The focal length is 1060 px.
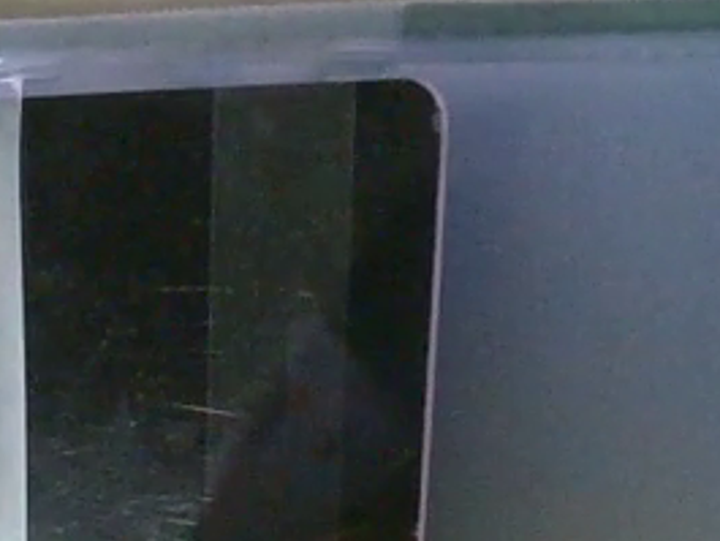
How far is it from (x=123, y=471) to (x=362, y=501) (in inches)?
0.83

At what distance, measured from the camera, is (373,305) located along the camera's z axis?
77mm

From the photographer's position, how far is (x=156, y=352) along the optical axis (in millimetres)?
83

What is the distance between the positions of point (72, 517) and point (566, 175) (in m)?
0.050

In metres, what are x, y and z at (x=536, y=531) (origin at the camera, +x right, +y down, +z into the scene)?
(0.014, 0.022, 0.091)

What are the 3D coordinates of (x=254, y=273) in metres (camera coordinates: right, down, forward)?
(-0.008, 0.000, 0.080)

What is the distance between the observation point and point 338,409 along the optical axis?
78 millimetres

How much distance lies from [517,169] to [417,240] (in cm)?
1.7

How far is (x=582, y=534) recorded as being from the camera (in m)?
0.089

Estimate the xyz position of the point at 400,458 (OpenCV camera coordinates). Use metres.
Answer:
(0.003, 0.013, 0.076)

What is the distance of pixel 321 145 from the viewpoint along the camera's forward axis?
3.03 inches

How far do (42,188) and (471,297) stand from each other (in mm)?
37

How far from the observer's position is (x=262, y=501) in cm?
8.1

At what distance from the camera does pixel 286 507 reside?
0.262ft

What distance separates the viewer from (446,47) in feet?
0.297

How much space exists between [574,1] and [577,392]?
3.1 centimetres

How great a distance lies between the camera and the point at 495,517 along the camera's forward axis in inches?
3.62
